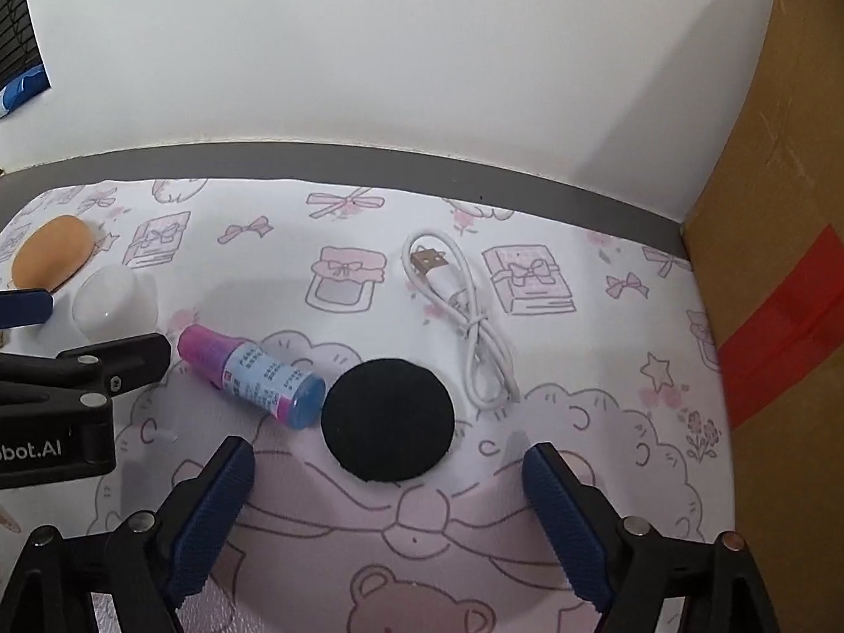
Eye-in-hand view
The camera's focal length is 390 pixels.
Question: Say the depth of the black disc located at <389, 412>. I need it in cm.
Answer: The camera is 11.8 centimeters from the black disc located at <389, 412>.

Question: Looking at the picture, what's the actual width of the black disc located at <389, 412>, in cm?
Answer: That'd be about 4.1 centimeters.

